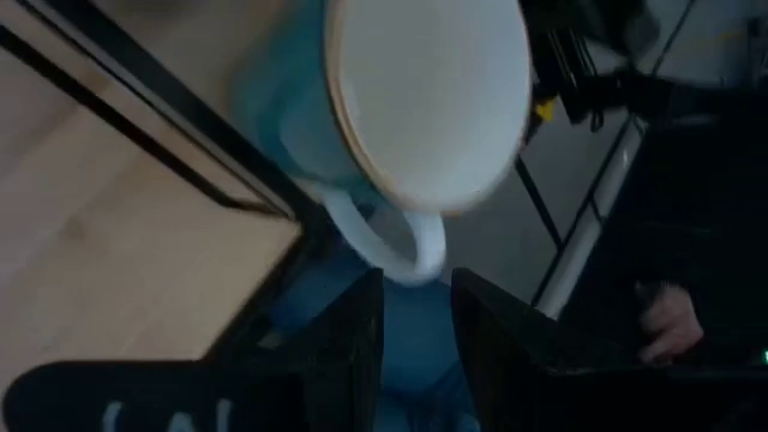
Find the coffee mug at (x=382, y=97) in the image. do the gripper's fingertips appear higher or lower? lower
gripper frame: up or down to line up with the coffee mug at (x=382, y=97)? up
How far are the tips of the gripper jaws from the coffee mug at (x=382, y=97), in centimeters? 5.9 centimeters
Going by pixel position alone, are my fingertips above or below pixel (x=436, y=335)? above
